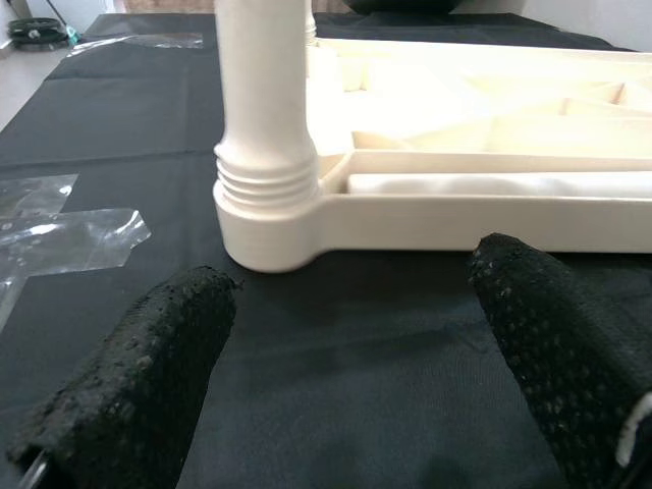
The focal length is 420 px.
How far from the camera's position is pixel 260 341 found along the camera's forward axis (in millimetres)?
184

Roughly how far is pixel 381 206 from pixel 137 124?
0.878ft

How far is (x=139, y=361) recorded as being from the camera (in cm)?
6.2

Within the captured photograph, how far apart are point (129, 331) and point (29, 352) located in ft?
0.48

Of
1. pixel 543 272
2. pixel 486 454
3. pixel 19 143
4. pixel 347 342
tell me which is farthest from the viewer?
pixel 19 143

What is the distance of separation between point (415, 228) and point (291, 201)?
0.07m

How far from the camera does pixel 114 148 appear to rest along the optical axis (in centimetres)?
33.1

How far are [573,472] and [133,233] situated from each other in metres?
0.24

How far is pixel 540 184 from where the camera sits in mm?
212

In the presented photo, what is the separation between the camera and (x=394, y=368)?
177 millimetres

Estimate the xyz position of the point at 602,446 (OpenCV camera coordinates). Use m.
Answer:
(0.041, 0.030, 0.062)

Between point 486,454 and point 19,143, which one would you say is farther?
point 19,143

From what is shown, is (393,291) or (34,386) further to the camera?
(393,291)

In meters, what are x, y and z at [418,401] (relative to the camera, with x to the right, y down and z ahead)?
(0.037, 0.064, 0.166)

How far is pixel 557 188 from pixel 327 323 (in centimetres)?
13.6

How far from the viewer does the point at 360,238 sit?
218mm

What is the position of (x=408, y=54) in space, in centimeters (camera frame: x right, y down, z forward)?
(7.9, -17.9, 39.7)

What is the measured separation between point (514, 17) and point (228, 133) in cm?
92.7

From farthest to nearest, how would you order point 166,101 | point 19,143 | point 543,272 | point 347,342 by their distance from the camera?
1. point 166,101
2. point 19,143
3. point 347,342
4. point 543,272

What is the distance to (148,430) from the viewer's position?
6.2cm

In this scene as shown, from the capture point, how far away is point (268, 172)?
0.588 ft

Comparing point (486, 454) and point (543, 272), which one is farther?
point (486, 454)

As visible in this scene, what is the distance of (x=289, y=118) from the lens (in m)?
0.17
